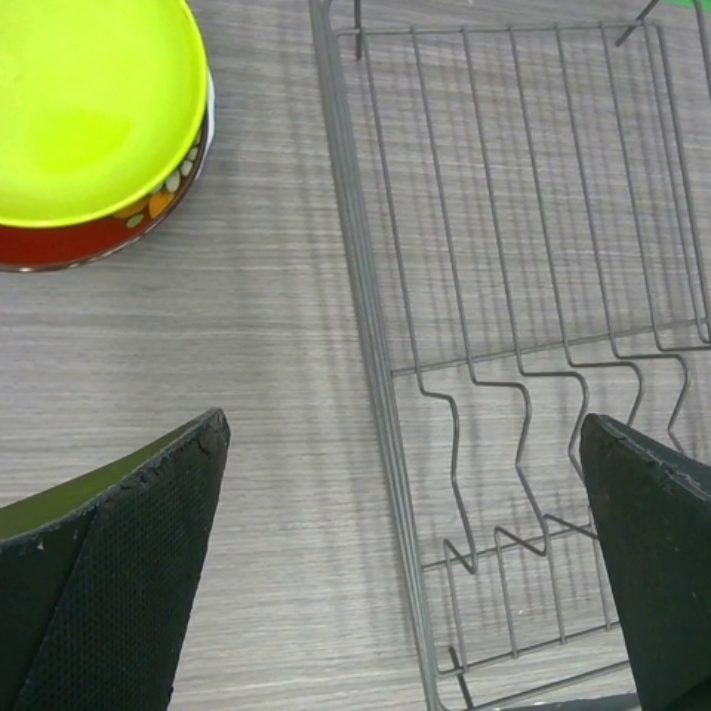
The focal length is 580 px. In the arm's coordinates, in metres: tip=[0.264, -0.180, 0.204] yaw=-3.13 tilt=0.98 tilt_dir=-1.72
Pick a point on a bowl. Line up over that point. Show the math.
Bowl: pixel (77, 99)
Spot straight below the gripper: (338, 417)
Error right in the picture ≈ -0.132 m
Error up in the picture ≈ 0.159 m
Picture right, in the arm's axes = (cos(yaw), sin(yaw)) = (cos(-3.13), sin(-3.13)) = (-1.000, -0.012)
Picture up, in the arm's axes = (-sin(yaw), cos(yaw)) = (0.012, -1.000)
Move = error right · picture right + error up · picture up = -0.132 · (-1.000, -0.012) + 0.159 · (0.012, -1.000) = (0.134, -0.157) m
New position = tip + move = (0.264, -0.180) + (0.134, -0.157) = (0.398, -0.337) m
Length of the move = √(0.134² + (-0.157)²) = 0.206 m
Lined up before moving (within 0.02 m)? 0.206 ≥ 0.02, so no
